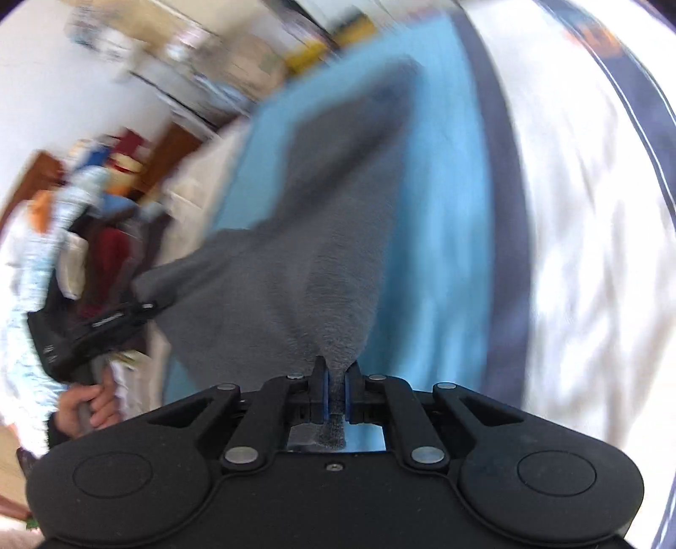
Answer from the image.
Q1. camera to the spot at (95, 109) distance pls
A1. In camera coordinates, the spot at (95, 109) has a depth of 107.8 cm.

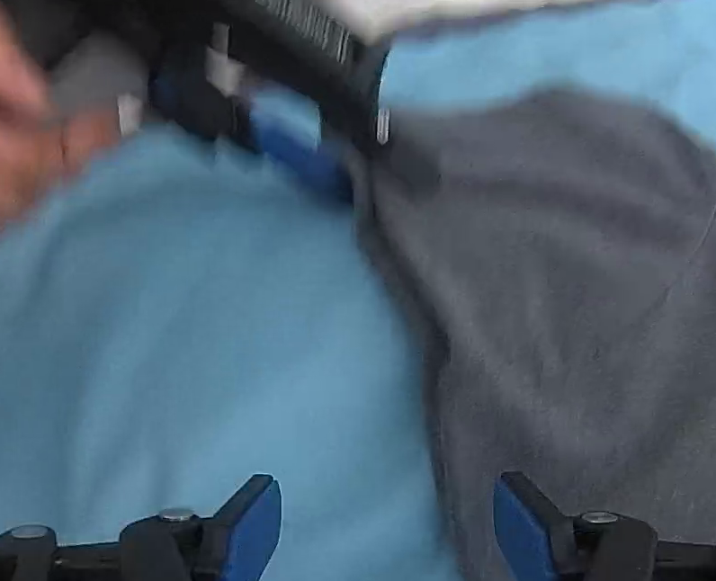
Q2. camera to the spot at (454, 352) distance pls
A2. In camera coordinates, the spot at (454, 352) has a depth of 21.4 cm.

